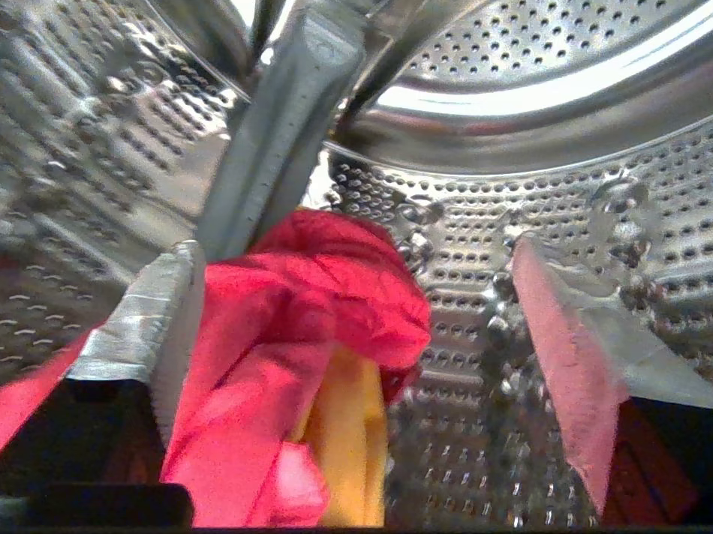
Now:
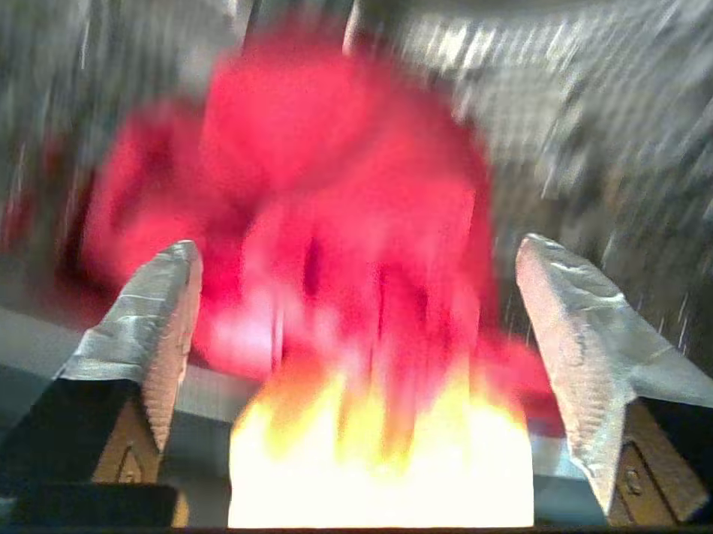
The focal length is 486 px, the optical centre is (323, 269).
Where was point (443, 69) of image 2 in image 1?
[399, 211]
